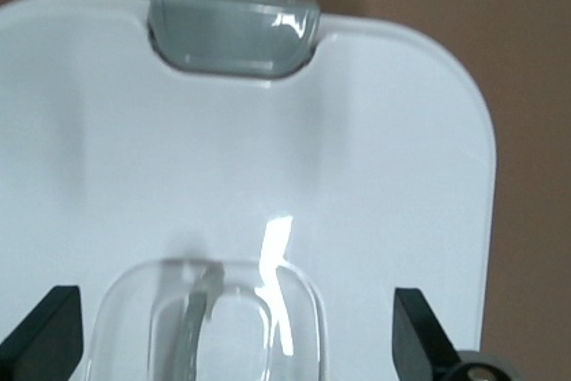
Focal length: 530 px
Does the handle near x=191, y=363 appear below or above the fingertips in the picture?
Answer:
Below.
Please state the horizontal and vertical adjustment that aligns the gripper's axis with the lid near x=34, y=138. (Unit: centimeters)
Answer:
7.9 cm to the left and 5.0 cm up.
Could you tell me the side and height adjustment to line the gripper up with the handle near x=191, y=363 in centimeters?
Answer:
2.2 cm to the left and 4.3 cm down.
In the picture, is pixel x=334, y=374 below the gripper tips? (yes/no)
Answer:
Yes.
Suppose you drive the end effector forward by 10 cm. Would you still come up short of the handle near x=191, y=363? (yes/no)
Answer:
No.
